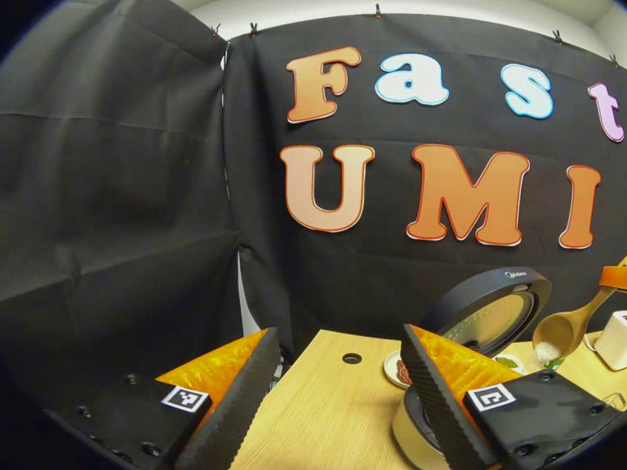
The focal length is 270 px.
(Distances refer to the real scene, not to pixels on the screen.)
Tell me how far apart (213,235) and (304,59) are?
32.64 inches

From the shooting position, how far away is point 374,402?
502 millimetres

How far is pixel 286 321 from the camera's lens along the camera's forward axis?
1.15m

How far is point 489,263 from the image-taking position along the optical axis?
2.242 feet

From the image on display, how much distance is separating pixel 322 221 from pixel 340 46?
2.500ft

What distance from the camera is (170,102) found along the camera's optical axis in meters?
0.66

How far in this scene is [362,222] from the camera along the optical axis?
0.83m

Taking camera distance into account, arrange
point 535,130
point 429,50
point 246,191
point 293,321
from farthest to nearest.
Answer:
point 293,321, point 246,191, point 429,50, point 535,130

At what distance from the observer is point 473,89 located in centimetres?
59.6

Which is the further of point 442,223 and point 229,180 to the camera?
point 229,180

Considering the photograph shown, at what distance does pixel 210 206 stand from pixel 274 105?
1.611 feet

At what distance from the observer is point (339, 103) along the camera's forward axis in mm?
774

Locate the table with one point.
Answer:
(319,429)

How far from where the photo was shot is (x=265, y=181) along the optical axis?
97.3cm

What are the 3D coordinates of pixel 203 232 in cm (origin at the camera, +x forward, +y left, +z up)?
(86.8, 38.9, 0.7)

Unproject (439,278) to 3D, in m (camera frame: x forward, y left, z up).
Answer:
(0.757, -0.400, -0.165)

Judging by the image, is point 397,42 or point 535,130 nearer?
point 535,130

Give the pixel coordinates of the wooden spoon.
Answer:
(568, 324)

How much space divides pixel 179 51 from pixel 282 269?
3.534ft

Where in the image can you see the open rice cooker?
(487, 321)
